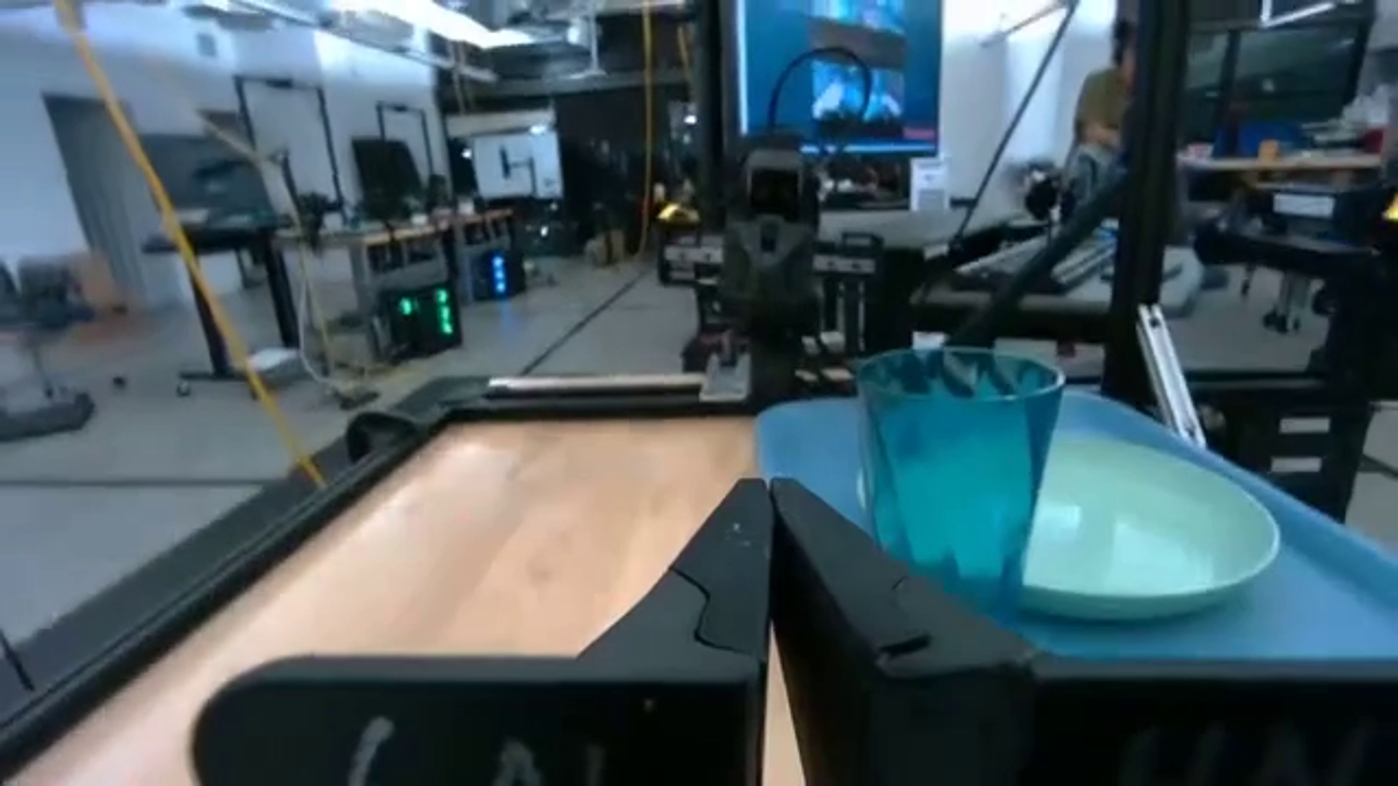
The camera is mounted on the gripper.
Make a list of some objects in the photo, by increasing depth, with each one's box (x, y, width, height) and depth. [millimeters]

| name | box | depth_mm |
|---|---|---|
| teal plastic cup | [856, 347, 208, 273] | 295 |
| blue tray | [756, 391, 642, 268] | 408 |
| light green plate | [1022, 432, 258, 188] | 481 |
| large monitor screen | [736, 0, 205, 153] | 1178 |
| large monitor screen | [142, 133, 133, 88] | 3472 |
| black standing desk | [142, 225, 157, 157] | 3613 |
| office chair | [0, 262, 94, 179] | 3747 |
| black computer tower | [380, 282, 83, 78] | 4253 |
| large monitor screen | [1232, 24, 133, 98] | 4484 |
| large monitor screen | [352, 138, 72, 63] | 4586 |
| black computer tower | [470, 249, 56, 52] | 5275 |
| whiteboard | [470, 131, 94, 68] | 5299 |
| cardboard box | [583, 229, 46, 37] | 5530 |

